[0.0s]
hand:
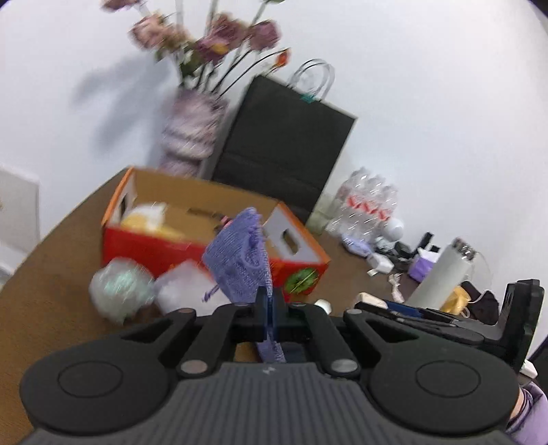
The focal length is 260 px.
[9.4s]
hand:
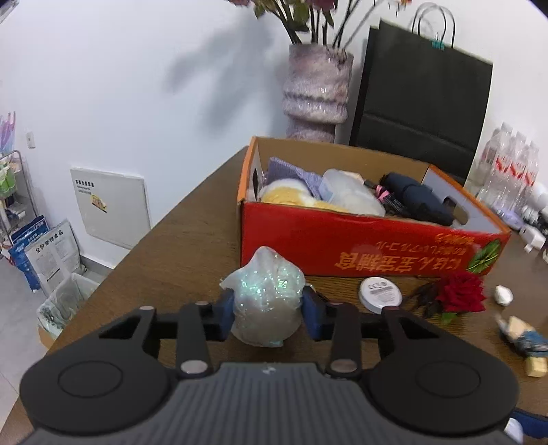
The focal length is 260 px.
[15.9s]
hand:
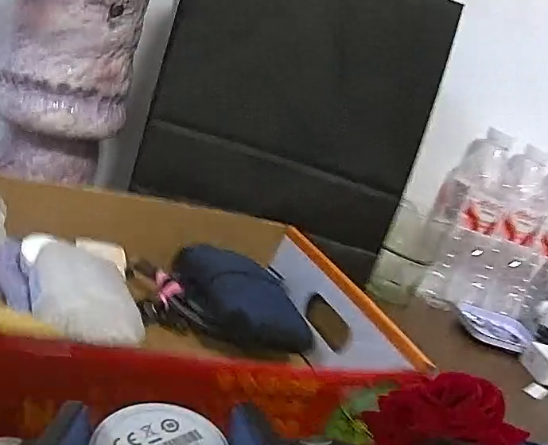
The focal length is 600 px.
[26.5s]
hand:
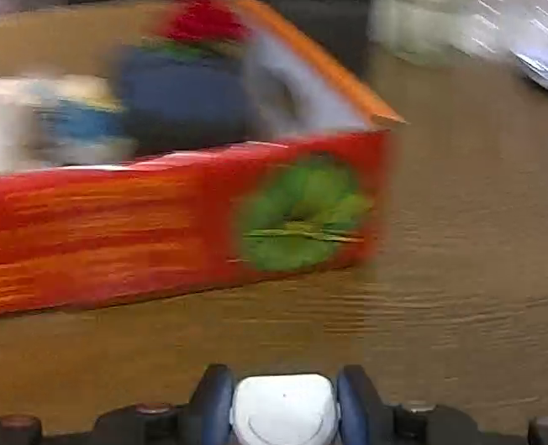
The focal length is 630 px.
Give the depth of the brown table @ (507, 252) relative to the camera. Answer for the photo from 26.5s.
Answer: Estimated at 30.1 cm.
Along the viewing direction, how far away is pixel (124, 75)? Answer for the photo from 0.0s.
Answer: Depth: 50.0 cm.
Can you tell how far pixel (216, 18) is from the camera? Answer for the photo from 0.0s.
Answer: 31.9 cm or so.
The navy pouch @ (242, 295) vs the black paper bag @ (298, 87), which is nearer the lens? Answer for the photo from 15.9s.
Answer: The navy pouch sits closer.
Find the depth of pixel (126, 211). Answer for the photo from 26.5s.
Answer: The depth is 23.0 cm.
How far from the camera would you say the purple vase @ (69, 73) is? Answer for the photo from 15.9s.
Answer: About 47.9 cm.
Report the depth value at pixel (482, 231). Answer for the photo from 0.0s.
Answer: The depth is 95.2 cm.
